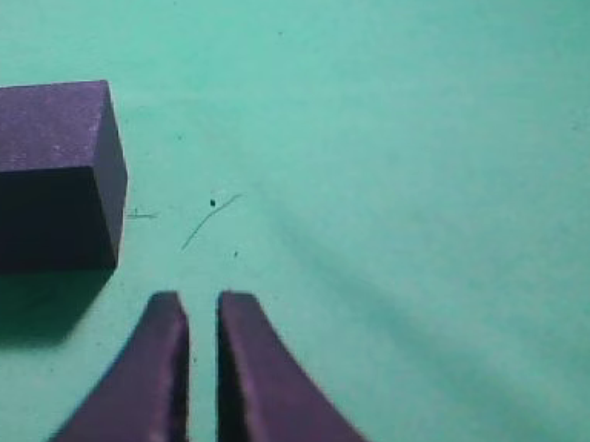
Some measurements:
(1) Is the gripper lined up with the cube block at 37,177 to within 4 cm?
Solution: No
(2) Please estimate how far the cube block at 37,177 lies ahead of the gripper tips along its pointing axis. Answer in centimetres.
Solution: Roughly 14.6 cm ahead of the tips.
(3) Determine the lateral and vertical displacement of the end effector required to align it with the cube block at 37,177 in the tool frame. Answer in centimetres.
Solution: Move 5.5 cm left and 5.8 cm down.
